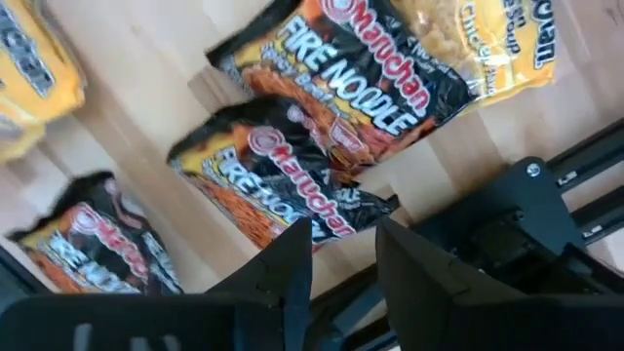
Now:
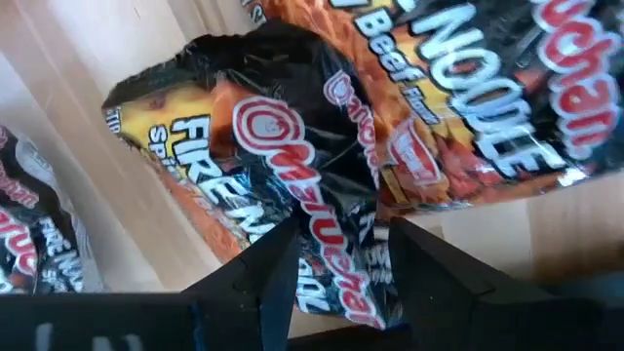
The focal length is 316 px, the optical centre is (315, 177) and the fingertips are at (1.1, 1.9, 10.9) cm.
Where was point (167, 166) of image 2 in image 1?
[215, 179]
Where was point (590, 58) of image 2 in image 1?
[405, 69]
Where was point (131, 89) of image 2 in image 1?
[183, 145]
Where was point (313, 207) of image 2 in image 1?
[297, 175]
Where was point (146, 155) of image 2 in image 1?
[201, 178]
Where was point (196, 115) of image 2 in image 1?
[226, 146]
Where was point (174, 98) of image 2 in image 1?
[211, 142]
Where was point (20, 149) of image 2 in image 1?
[123, 198]
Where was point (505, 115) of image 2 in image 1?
[381, 104]
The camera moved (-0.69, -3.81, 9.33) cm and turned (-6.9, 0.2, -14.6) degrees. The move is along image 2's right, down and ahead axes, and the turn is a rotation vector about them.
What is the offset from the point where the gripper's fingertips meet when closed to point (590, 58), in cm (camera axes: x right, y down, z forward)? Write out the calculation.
Same point in image 1: (405, 69)
Lens distortion: small
Without the rotation = (405, 69) rotated by (6.9, -0.2, 14.6) degrees = (438, 53)
Disparity in x = 438 - 590 = -152 px
Pixels from centre = 438 - 315 = 123 px
Depth = (focal length * move right - pixels from centre * move ahead) / disparity = (316 * (-0.69) - 123 * 9.33) / (-152) = (-218.04 - 1147.59) / (-152) = -1365.63 / (-152) = 9.0 cm
Right of the camera = (x - centre x) * depth / focal length = (590 - 315) * 9.0 / 316 = 7.8 cm
Down from the camera = (y - centre y) * depth / focal length = (58 - 177) * 9.0 / 316 = -3.4 cm
From the fingertips = (right, down, depth) - fingertips = (7.8, -3.4, 9.0) - (1.1, 1.9, 10.9) = (6.7, -5.3, -1.9) cm
If I closed now, would that point be between the fingertips? no
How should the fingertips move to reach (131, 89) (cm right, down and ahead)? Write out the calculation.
Same point in image 1: (183, 145)
Lens distortion: small
Without the rotation = (183, 145) rotated by (6.9, -0.2, 14.6) degrees = (196, 73)
Disparity in x = 196 - 131 = 65 px
Pixels from centre = 196 - 315 = -119 px
Depth = (focal length * move right - pixels from centre * move ahead) / disparity = (316 * (-0.69) - (-119) * 9.33) / 65 = (-218.04 - (-1110.27)) / 65 = 892.23 / 65 = 13.7 cm
Right of the camera = (x - centre x) * depth / focal length = (131 - 315) * 13.7 / 316 = -8.0 cm
Down from the camera = (y - centre y) * depth / focal length = (89 - 177) * 13.7 / 316 = -3.8 cm
From the fingertips = (right, down, depth) - fingertips = (-8.0, -3.8, 13.7) - (1.1, 1.9, 10.9) = (-9.1, -5.7, 2.8) cm
If I closed now, would that point be between the fingertips? no
